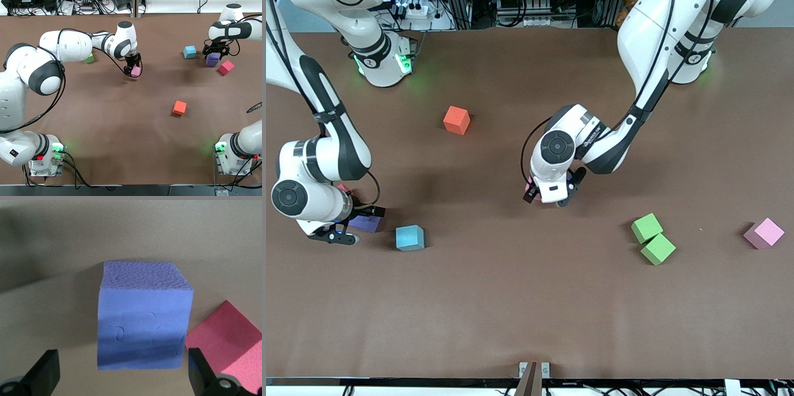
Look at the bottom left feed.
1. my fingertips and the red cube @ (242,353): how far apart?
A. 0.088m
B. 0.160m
A. 0.088m
